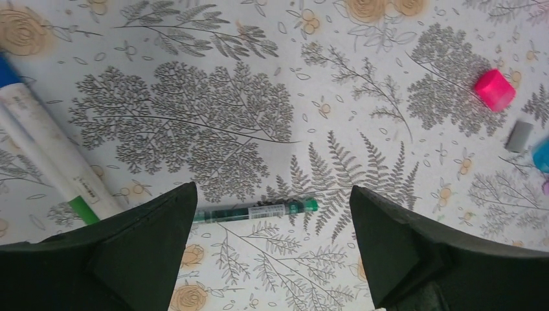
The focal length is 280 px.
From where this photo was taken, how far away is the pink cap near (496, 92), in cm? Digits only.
25.1

